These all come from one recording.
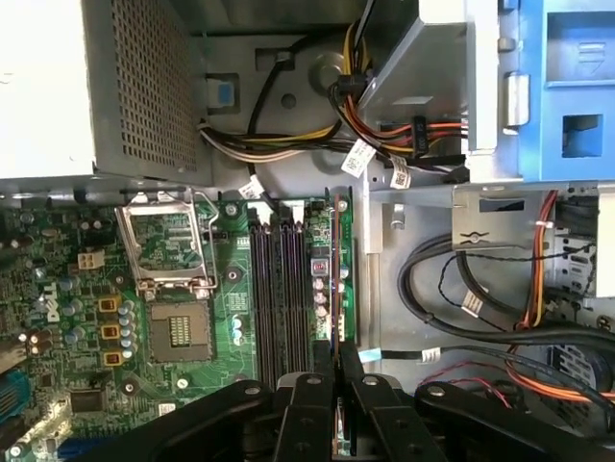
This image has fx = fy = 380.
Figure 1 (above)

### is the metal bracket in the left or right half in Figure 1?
left

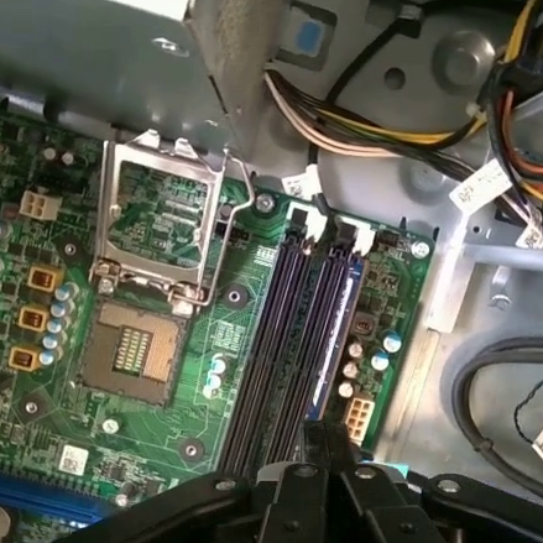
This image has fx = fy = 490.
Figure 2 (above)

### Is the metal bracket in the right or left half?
left

